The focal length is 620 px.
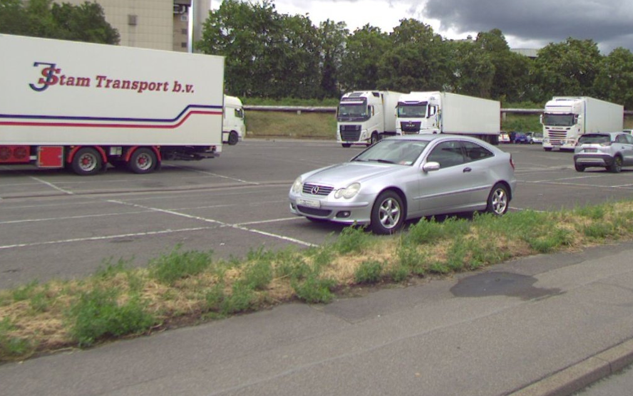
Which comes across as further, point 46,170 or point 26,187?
point 46,170

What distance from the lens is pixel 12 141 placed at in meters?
18.2

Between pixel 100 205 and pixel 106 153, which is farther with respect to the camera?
pixel 106 153

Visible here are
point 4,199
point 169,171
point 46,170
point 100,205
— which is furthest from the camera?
point 169,171

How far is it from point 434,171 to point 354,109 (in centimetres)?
3507

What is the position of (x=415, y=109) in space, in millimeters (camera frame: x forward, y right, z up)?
(44518, 7162, 6144)

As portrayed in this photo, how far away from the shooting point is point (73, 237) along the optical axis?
840 centimetres

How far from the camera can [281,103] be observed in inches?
3017

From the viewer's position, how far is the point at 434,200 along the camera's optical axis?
31.1ft

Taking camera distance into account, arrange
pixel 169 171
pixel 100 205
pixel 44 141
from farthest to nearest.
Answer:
pixel 169 171 > pixel 44 141 > pixel 100 205

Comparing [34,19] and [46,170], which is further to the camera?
[34,19]

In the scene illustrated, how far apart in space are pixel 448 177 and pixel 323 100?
70.0m

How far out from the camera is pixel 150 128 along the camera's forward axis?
20527 millimetres

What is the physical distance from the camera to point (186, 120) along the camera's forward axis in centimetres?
2123

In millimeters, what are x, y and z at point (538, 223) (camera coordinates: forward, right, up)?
(8534, 3052, -329)

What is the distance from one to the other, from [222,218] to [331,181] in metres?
2.35

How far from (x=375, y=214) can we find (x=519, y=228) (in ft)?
6.31

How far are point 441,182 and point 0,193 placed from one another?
11.2m

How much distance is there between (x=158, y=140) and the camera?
20.8 metres

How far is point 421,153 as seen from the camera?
9.30 m

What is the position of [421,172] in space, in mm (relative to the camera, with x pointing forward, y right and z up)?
(9268, 1573, 375)

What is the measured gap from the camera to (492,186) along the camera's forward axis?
10.3m

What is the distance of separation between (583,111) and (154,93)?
35378mm
